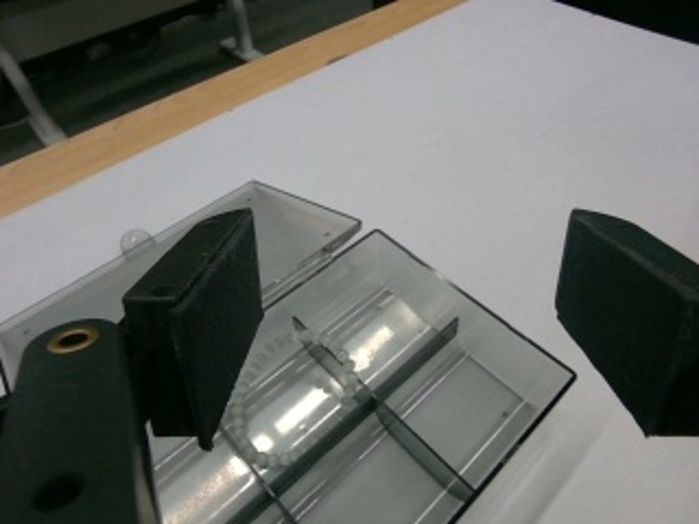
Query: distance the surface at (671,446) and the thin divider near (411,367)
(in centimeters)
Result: 12.8 centimeters
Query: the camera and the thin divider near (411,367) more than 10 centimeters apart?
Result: yes
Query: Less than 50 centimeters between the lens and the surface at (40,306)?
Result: yes
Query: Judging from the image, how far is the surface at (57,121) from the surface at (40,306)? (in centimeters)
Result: 157.4 centimeters
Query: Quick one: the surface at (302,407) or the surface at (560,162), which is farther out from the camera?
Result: the surface at (560,162)
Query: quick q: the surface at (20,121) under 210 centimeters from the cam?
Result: yes
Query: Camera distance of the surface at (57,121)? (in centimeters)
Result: 158.1 centimeters
